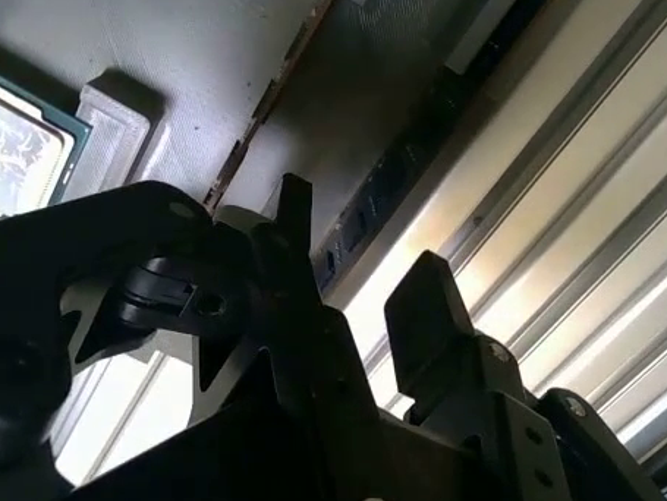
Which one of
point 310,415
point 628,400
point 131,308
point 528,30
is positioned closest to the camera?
point 310,415

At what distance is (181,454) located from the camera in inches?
2.77

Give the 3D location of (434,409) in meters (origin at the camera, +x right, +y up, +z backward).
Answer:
(0.020, -0.032, -0.117)

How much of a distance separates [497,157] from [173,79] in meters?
0.09

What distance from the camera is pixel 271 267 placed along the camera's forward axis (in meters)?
0.11

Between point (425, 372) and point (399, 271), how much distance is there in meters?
0.06

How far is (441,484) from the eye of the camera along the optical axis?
80 millimetres

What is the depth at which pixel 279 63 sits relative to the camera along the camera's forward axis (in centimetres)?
14.4

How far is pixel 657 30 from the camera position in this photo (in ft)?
0.48

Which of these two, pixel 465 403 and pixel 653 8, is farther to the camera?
pixel 653 8

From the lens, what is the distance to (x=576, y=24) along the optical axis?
0.15 meters

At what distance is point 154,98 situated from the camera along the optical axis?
14.8 centimetres

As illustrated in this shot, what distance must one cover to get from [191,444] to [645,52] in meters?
0.15

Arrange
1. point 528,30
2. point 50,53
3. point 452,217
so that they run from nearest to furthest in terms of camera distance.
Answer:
point 528,30 → point 50,53 → point 452,217

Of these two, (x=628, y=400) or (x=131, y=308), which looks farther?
(x=628, y=400)

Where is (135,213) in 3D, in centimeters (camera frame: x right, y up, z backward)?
(-3.4, 0.6, -10.1)

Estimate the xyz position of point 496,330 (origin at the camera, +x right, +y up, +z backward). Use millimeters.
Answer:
(54, -26, -190)

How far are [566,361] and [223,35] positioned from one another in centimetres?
15.0

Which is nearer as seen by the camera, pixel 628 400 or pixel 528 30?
pixel 528 30

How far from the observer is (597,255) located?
0.582 ft

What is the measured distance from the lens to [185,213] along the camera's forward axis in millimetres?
108
